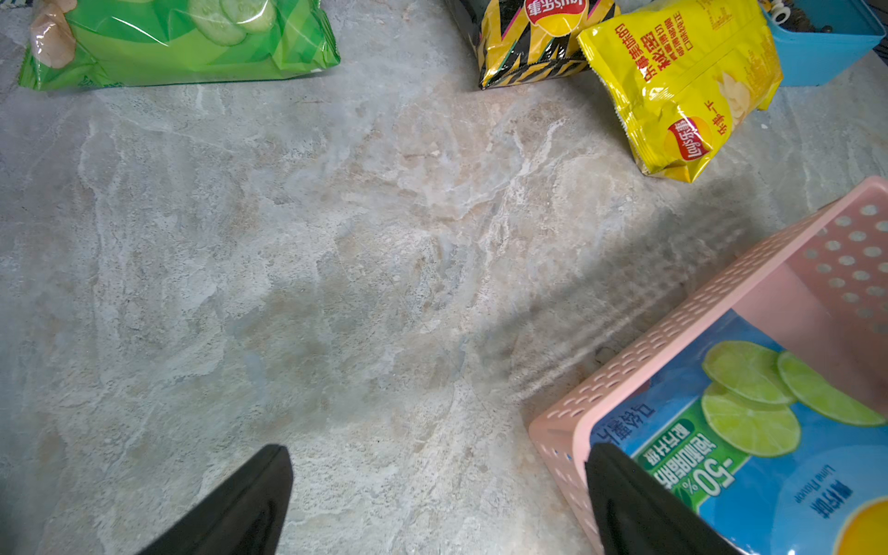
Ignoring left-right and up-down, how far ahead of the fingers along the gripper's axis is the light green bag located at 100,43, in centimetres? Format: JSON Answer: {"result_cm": 19.9}
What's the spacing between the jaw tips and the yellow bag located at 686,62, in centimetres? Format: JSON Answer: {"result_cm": 38.0}
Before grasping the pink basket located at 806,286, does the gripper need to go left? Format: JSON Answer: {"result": false}
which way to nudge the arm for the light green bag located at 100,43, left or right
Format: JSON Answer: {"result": "left"}
